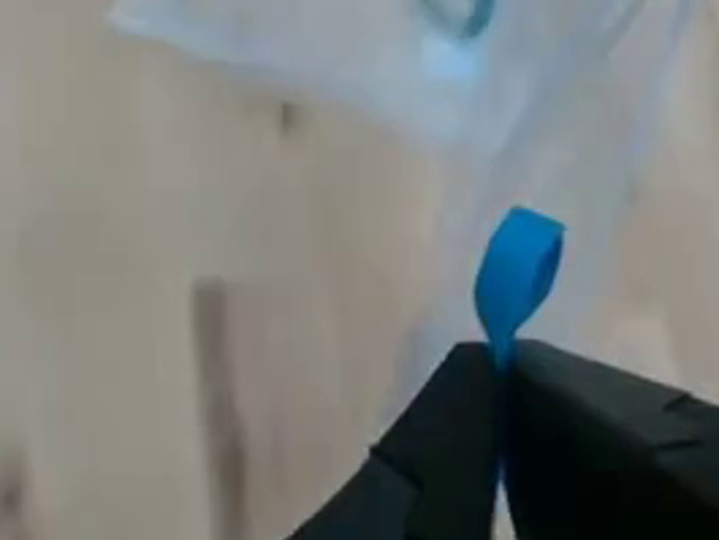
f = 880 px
Determine whether point (527, 354) is positioned at a distance of less than 20 cm from the camera.
Answer:
yes
What is the Euclidean distance between point (348, 332) and point (104, 82)?
Answer:
10.7 cm
Point (478, 378) or point (324, 288): which one is farther away from the camera?
Answer:
point (324, 288)
Could you estimate how far point (348, 332) is from the camera?
Answer:
27.4 cm
Give the depth of point (329, 242) relative to the camera.
Answer:
28.2 cm
I need the actual distance from point (329, 242) to point (527, 354), not the on-screen one.
Answer:
18.8 cm
